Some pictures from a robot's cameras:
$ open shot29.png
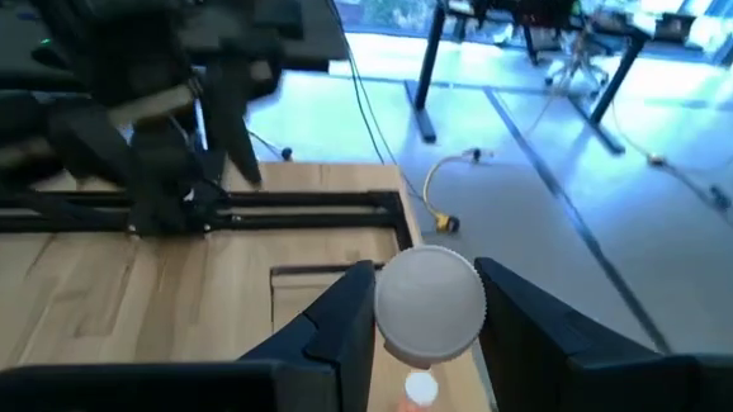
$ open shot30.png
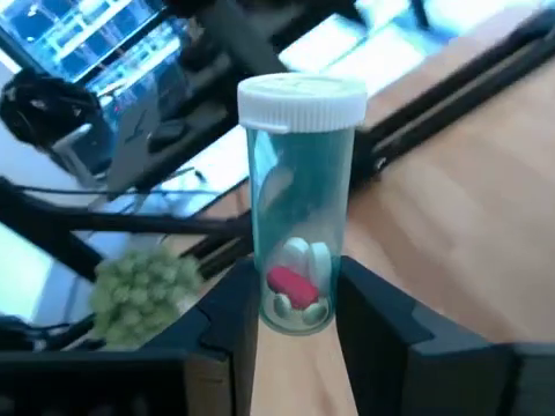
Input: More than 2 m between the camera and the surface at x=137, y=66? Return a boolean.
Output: true
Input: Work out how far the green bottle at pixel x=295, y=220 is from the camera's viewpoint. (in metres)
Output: 0.09 m
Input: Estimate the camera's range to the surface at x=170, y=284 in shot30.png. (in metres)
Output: 0.46 m
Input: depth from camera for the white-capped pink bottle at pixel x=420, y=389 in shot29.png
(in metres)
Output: 0.32 m
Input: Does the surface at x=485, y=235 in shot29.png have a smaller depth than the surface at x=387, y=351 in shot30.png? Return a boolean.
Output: false
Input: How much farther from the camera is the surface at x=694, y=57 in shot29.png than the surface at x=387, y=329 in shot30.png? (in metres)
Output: 4.15 m
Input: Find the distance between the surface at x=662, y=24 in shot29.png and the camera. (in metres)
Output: 2.23 m
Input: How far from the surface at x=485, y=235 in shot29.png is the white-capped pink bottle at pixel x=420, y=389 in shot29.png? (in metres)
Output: 1.74 m
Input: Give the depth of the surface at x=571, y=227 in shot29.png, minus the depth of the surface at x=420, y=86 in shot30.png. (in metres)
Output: 1.49 m
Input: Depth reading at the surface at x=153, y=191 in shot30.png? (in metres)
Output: 0.87 m
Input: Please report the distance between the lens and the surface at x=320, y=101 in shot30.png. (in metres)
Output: 0.08 m
